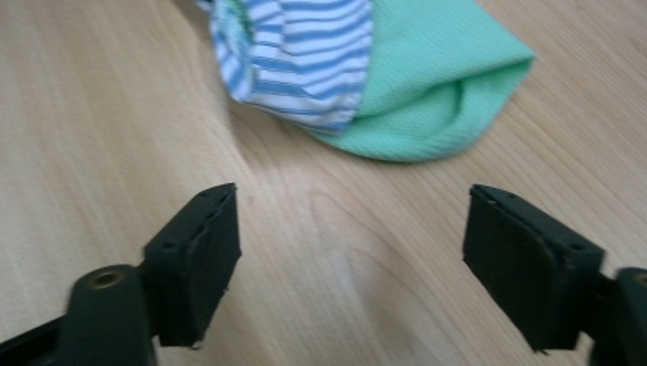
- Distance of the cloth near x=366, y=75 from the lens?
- 149 millimetres
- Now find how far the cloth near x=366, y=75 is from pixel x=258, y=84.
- 52 millimetres
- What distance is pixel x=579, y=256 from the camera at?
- 62 millimetres
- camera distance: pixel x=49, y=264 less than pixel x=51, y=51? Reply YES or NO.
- YES
